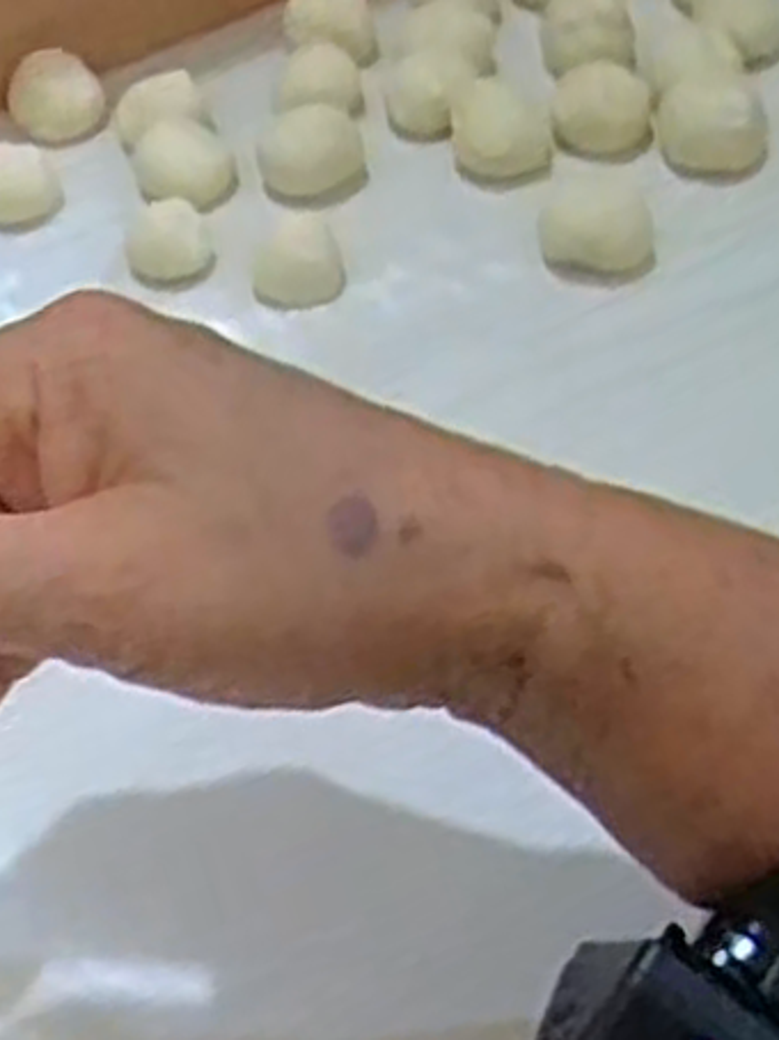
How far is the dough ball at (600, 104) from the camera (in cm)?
50.6
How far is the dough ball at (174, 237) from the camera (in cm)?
48.7
